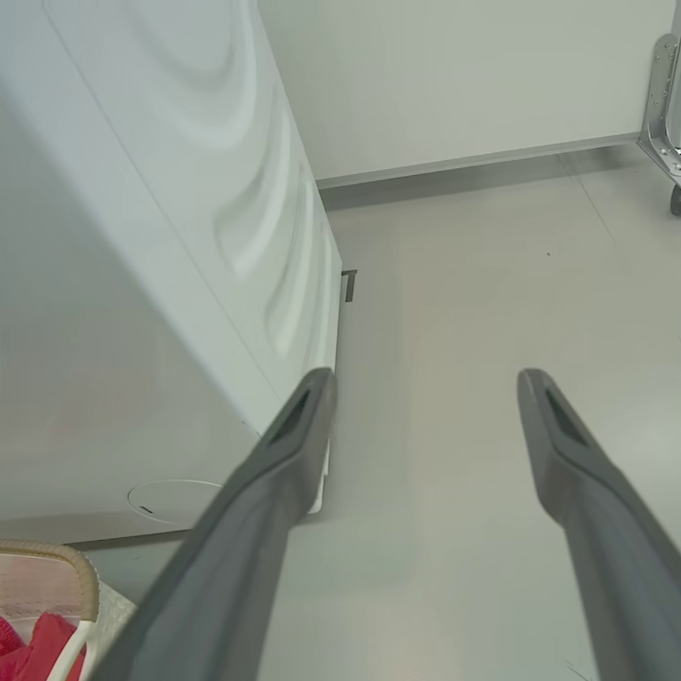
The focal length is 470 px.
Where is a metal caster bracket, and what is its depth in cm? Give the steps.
Pixel: (658, 148)
Opposite edges: (653, 50), (676, 188)
Size in pixels = sqrt((676 - 653)^2 + (188 - 50)^2) = 140 px
Physical size ≈ 22.5 cm
Distance = focal length * physical size / size in pixels = 470 * 22.5 / 140 = 75.5 cm
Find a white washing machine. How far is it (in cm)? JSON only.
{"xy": [74, 261], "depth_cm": 24.1}
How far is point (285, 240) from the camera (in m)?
0.516
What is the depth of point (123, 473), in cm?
40.0
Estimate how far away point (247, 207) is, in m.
0.421
